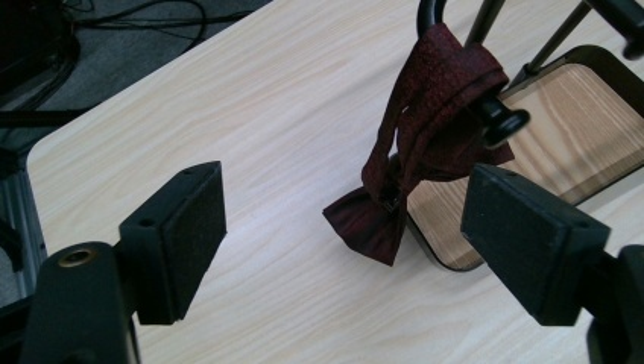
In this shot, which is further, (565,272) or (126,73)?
(126,73)

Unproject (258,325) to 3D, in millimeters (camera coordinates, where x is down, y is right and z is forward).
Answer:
(115, -51, 265)

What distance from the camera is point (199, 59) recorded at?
0.353 metres

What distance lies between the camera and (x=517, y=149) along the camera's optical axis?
263 millimetres

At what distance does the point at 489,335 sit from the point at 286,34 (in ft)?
1.080

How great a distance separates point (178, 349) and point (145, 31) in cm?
131.3

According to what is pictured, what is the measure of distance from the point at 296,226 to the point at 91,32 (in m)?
1.453

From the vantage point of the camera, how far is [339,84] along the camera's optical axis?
31.8 cm

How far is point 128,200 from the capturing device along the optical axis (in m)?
0.317

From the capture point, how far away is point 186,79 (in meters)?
0.348

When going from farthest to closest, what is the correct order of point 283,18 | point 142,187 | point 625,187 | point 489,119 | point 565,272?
point 283,18 → point 142,187 → point 625,187 → point 489,119 → point 565,272

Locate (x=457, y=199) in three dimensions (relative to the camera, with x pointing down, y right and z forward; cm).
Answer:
(1.4, 10.7, 26.0)

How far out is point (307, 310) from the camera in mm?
262

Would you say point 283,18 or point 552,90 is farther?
point 283,18

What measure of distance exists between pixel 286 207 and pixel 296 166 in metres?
0.039

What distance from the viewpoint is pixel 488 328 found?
0.239m

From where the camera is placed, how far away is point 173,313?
0.247 ft
